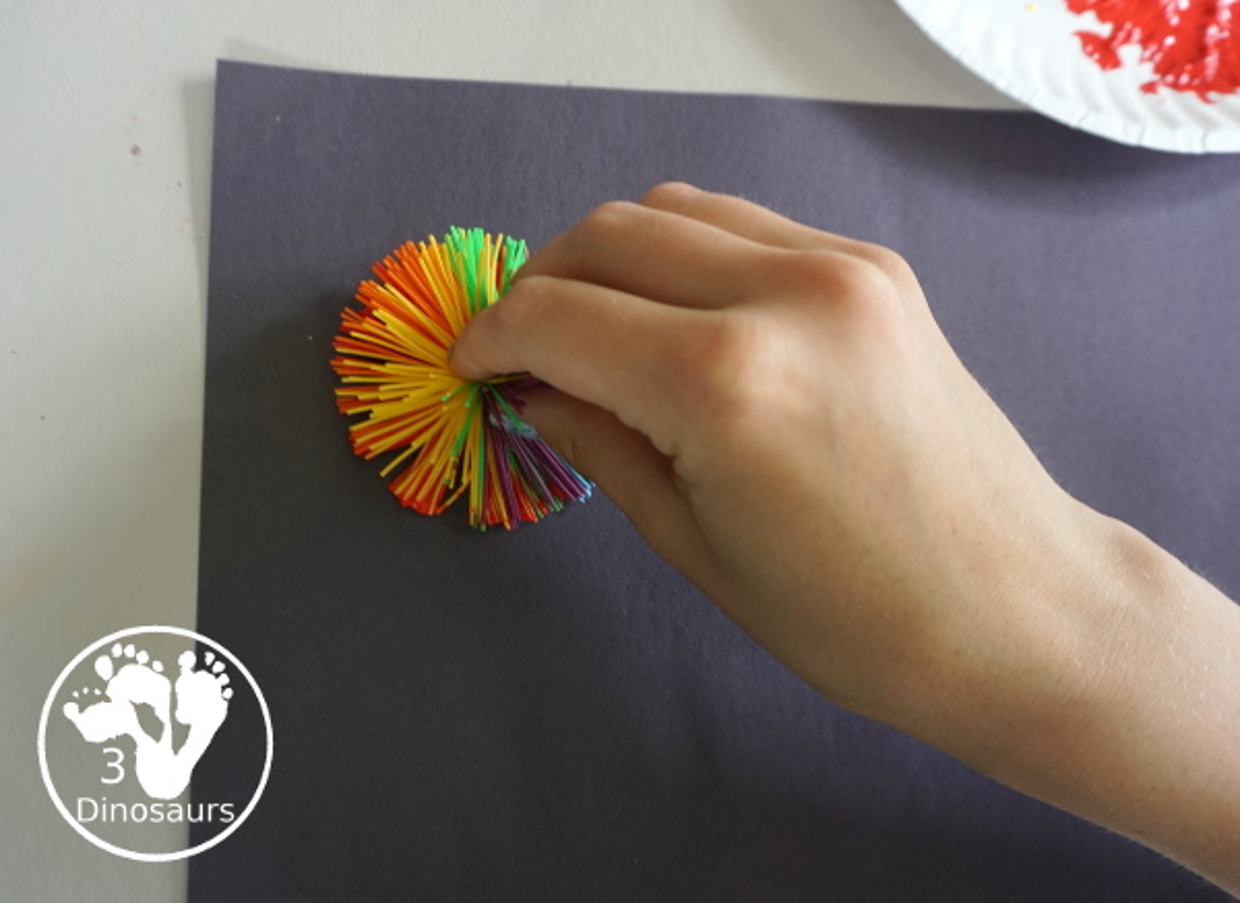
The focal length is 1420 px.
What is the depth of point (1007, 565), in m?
0.25
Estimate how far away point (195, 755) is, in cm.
28.5
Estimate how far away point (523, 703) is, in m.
0.30
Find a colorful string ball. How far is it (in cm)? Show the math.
Location: (435, 397)
Endpoints: (395, 251), (494, 525)
Apparent span = sqrt((494 - 395)**2 + (525 - 251)**2) = 291 px
Actual span ~ 6.0 cm
Distance from the camera = focal length * actual span / apparent span = 1420 * 6.0 / 291 = 29.3 cm
